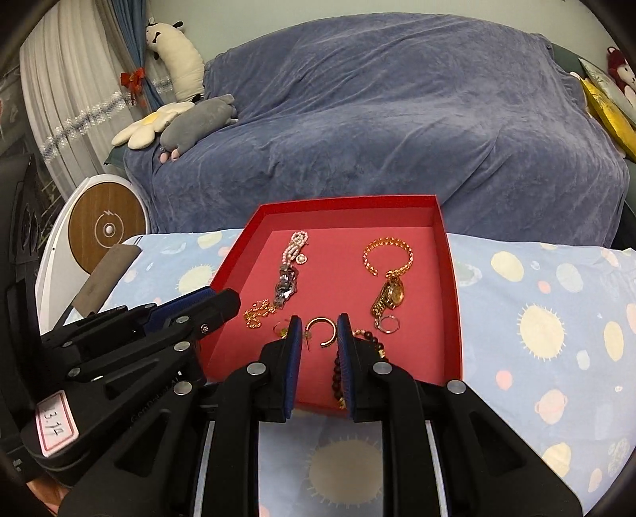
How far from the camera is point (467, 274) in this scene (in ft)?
0.771

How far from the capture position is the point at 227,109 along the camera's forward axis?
101.9cm

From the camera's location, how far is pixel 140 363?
0.222ft

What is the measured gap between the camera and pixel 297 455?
152 millimetres

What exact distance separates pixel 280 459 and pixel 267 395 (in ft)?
0.482

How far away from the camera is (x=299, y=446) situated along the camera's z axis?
0.157m

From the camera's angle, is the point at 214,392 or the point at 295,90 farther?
the point at 295,90

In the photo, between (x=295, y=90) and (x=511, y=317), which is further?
(x=295, y=90)

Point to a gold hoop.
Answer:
(322, 332)

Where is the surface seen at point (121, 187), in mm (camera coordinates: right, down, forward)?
(-929, -336, 837)

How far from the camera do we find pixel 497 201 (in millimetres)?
553

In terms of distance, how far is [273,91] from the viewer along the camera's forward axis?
3.232ft

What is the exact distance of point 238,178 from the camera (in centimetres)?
80.0

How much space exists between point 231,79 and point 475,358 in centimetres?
158.7

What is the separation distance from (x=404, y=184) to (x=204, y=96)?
1413 mm

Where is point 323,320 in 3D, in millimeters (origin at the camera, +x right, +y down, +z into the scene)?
(5, 63, 241)

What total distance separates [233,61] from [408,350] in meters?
1.598

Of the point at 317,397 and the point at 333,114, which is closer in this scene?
the point at 317,397
